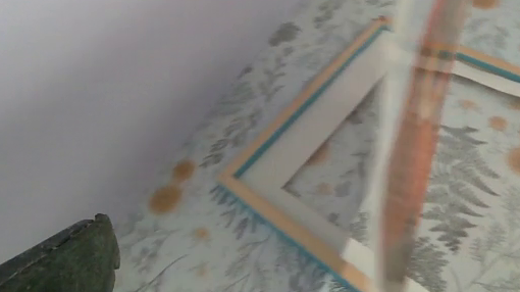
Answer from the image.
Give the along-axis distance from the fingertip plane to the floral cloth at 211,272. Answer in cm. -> 25.0 centimetres more.
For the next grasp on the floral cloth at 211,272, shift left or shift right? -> Easy: left.
